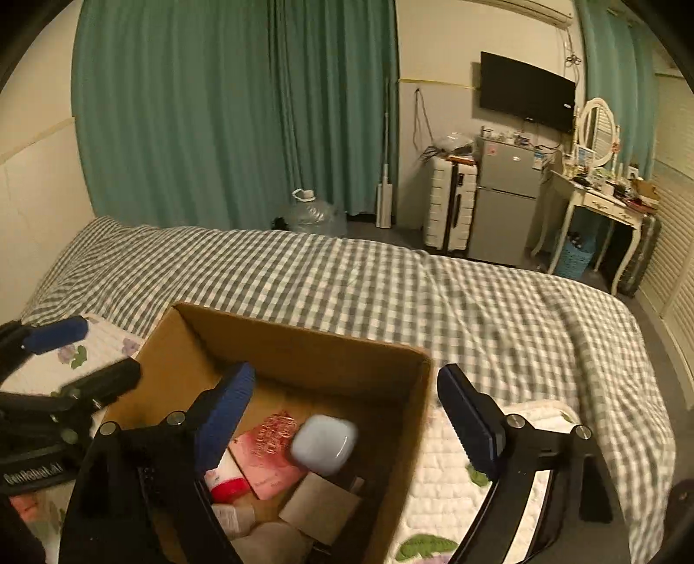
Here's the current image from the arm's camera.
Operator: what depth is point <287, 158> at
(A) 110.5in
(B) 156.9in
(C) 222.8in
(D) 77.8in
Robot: D
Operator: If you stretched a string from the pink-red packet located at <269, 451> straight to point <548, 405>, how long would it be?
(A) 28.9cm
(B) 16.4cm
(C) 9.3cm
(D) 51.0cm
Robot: A
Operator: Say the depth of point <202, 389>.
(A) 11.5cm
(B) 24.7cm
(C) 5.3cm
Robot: B
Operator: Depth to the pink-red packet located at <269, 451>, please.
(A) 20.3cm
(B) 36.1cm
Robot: A
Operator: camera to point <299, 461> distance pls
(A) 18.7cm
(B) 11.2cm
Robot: A
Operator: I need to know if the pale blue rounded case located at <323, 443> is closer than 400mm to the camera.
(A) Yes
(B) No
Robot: A
